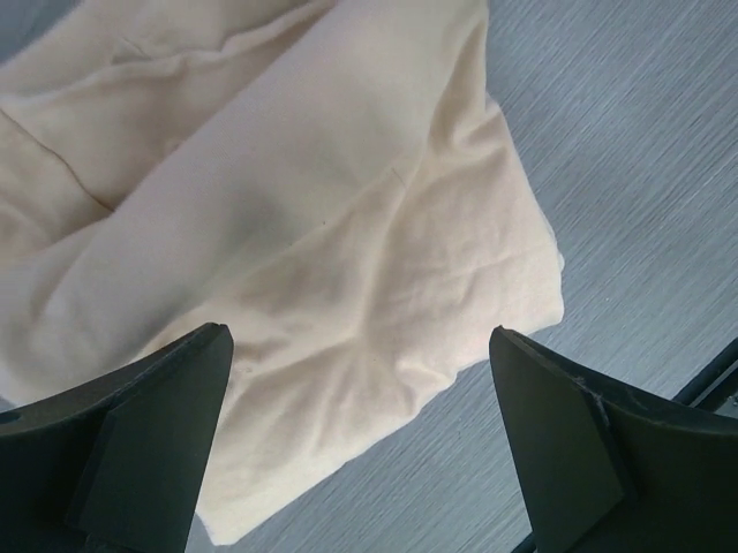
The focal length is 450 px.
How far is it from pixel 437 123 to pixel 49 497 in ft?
0.539

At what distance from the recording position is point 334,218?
0.188 meters

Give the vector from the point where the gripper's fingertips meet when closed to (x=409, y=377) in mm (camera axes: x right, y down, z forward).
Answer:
(23, 29, 69)

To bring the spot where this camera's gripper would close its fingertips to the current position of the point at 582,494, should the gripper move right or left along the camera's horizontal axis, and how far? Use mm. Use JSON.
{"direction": "right", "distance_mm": 44}

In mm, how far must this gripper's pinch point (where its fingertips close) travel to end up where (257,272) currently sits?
62

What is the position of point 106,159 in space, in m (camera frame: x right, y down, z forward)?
(-0.095, -0.043, 0.162)

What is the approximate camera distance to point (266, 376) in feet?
0.661

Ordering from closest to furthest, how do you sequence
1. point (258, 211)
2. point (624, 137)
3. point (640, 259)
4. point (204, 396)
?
point (204, 396)
point (258, 211)
point (624, 137)
point (640, 259)

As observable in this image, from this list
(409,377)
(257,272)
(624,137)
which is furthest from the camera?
(624,137)

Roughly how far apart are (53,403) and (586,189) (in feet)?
0.825

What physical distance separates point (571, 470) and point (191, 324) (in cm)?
14.4

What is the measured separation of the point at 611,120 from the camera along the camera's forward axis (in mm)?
235

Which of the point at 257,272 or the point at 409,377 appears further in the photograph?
the point at 409,377

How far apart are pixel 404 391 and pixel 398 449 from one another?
8.2cm

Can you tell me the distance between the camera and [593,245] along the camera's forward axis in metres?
0.260

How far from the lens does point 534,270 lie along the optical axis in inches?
8.13

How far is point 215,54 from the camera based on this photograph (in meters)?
0.164

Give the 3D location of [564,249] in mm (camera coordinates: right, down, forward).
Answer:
(110, -17, 256)

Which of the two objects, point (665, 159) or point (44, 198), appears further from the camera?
point (665, 159)

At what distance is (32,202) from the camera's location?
15.7 centimetres

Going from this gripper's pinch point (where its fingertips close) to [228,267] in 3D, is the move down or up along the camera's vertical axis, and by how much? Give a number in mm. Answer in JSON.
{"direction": "up", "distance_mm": 22}

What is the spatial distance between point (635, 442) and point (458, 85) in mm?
140

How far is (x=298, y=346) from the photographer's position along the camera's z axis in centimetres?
19.9

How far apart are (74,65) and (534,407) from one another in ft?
0.682

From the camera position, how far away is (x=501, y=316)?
212mm

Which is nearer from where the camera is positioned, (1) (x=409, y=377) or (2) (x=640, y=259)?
(1) (x=409, y=377)

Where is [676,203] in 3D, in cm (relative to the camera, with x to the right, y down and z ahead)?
(17.9, -4.4, 26.2)
